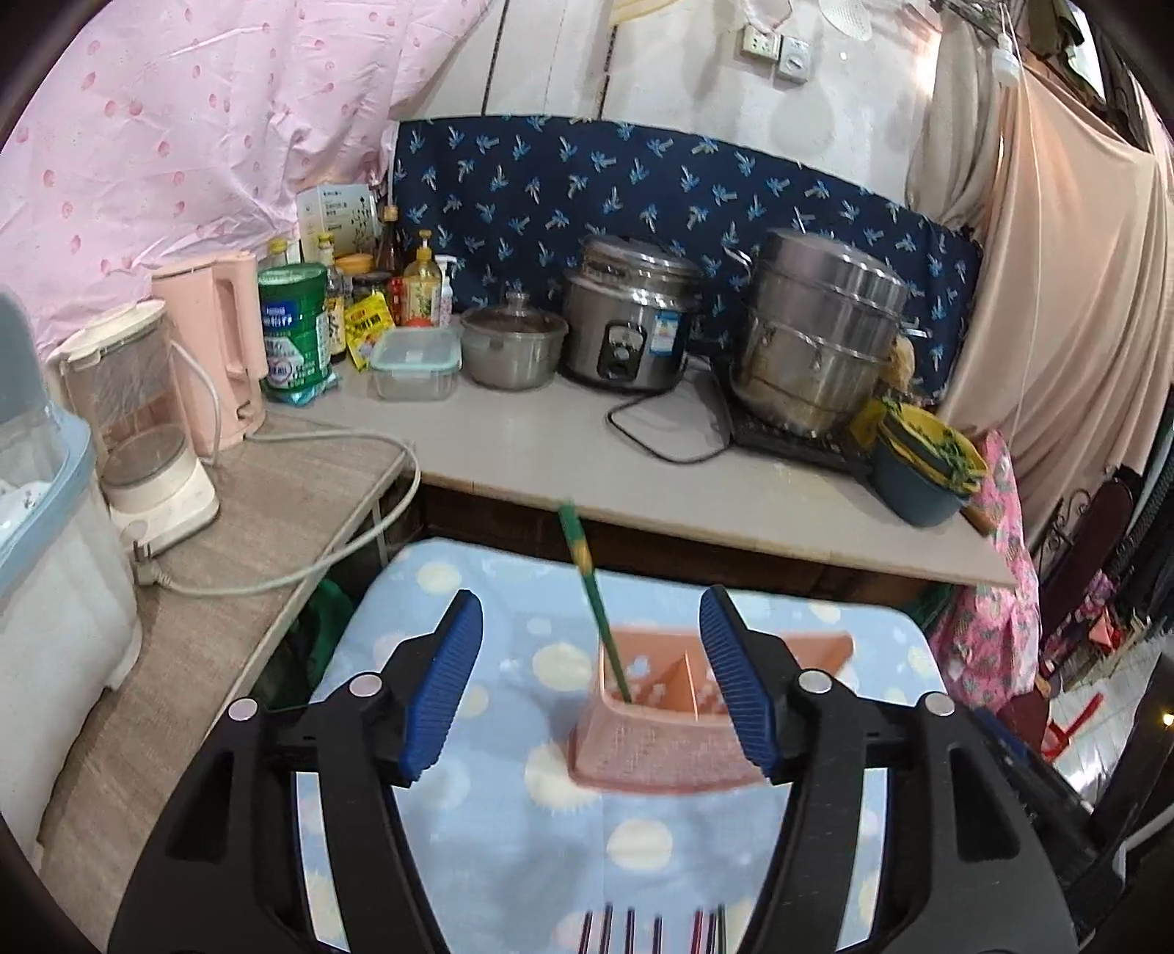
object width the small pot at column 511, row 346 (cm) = 17
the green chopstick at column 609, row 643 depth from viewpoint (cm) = 25
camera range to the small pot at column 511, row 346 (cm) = 70
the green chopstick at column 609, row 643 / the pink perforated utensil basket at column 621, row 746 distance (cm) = 7
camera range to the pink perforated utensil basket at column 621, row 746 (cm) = 25
